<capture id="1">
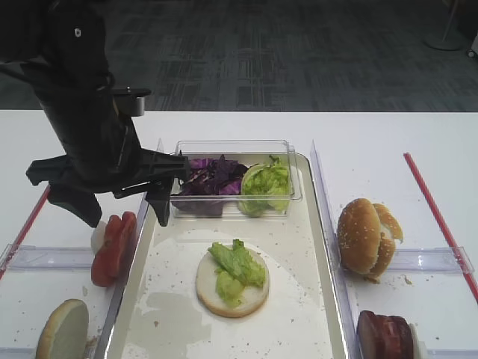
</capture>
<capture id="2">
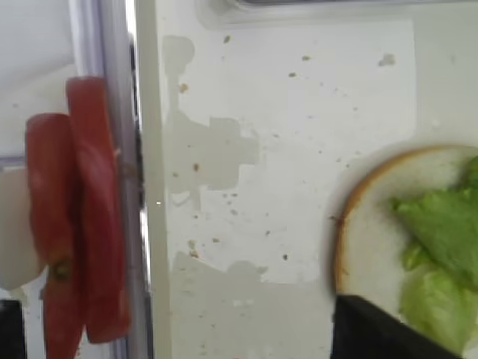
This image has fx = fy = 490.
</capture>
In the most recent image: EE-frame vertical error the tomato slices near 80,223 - up 1.0 cm
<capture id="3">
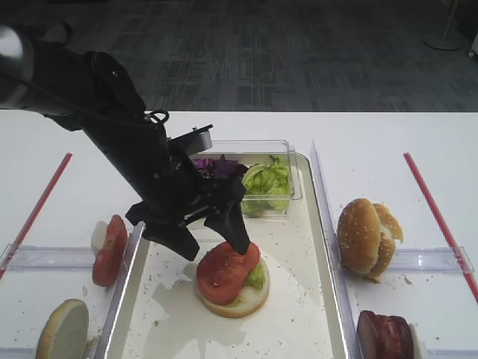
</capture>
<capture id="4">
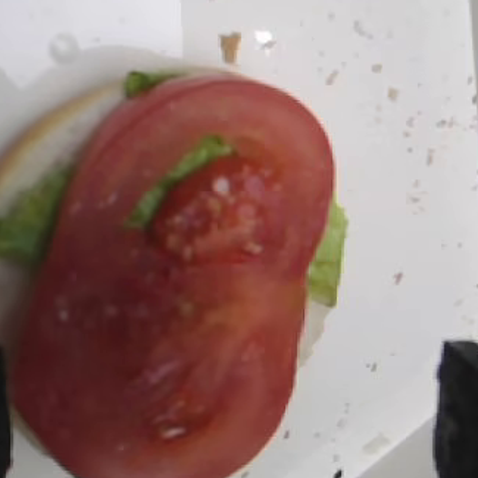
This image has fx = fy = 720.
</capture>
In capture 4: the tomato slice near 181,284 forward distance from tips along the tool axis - 2.6 cm
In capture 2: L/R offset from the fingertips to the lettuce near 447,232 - right 10.3 cm
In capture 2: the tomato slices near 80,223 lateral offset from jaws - left 3.2 cm
